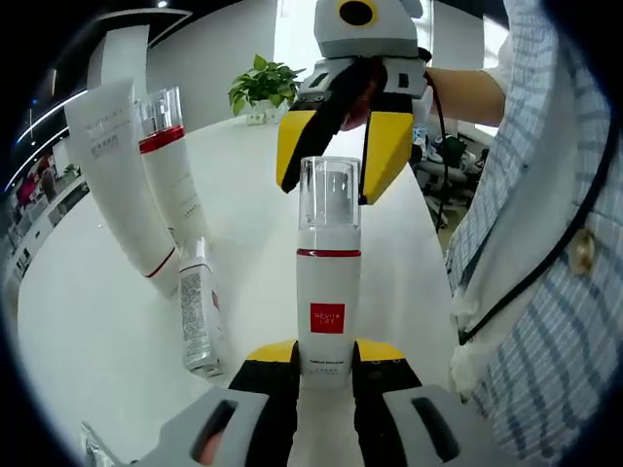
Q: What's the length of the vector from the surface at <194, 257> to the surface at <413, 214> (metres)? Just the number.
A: 0.259
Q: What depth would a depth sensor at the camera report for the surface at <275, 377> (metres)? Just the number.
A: 0.069
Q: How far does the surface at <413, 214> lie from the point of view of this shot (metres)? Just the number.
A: 0.255
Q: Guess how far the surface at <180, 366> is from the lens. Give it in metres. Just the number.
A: 0.103
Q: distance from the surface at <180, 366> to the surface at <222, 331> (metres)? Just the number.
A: 0.046
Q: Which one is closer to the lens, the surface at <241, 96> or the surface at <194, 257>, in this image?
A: surface at <194, 257>
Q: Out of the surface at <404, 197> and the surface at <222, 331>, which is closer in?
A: surface at <222, 331>
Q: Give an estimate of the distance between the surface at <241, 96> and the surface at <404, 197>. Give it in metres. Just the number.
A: 0.956
